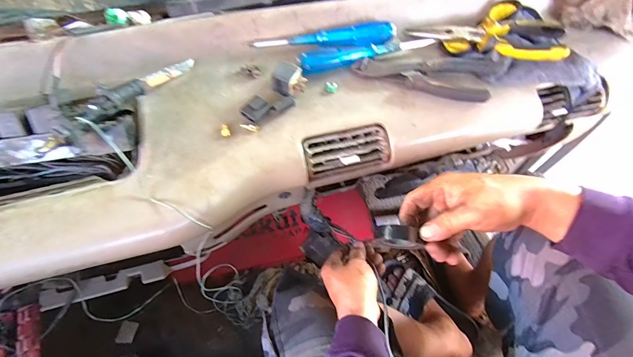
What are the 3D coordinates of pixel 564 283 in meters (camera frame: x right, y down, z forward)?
(0.310, 0.131, 0.397)

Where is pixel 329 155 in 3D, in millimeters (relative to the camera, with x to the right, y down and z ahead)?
(16, -27, 380)

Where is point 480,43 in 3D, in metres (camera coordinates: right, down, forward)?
(0.217, -0.178, 0.421)

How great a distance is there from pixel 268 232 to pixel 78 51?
544 mm

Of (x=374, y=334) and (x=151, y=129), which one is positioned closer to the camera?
(x=151, y=129)

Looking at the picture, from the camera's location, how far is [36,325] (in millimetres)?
401

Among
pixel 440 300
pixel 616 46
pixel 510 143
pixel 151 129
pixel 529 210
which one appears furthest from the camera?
pixel 440 300

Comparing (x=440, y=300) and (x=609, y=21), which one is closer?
(x=609, y=21)

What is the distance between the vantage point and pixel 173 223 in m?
0.32

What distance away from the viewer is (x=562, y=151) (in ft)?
2.25

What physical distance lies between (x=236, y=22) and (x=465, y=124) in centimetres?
32.1

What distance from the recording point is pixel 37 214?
1.021 ft

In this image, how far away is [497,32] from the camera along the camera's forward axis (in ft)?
1.39

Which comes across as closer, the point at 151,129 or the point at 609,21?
the point at 151,129

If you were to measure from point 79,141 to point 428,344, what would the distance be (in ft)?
2.10

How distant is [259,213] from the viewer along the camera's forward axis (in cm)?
46.0

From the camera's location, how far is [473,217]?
0.33 meters

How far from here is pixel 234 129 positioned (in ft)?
1.22

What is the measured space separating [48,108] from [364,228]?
0.67 m

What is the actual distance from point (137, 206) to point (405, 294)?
632 mm

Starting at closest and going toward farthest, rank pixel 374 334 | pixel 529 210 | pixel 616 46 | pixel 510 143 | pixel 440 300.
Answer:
pixel 529 210, pixel 374 334, pixel 616 46, pixel 510 143, pixel 440 300

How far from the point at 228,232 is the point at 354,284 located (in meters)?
0.19

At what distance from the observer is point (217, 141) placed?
1.188 feet
